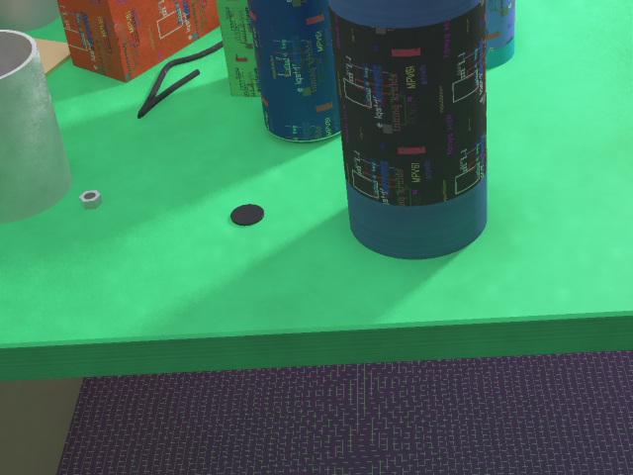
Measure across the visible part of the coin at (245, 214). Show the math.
Physical size ≈ 2.2 cm
Edges: (230, 214), (263, 214)
Size in pixels = 263 - 230 = 33 px
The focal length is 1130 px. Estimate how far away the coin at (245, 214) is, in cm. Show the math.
Distance from the camera = focal length × physical size / size in pixels = 1130 × 2.2 / 33 = 75.3 cm
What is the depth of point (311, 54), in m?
0.763
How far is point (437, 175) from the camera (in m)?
0.652
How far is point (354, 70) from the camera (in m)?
0.626
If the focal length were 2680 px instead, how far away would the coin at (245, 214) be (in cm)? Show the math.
Distance from the camera = focal length × physical size / size in pixels = 2680 × 2.2 / 33 = 178.7 cm
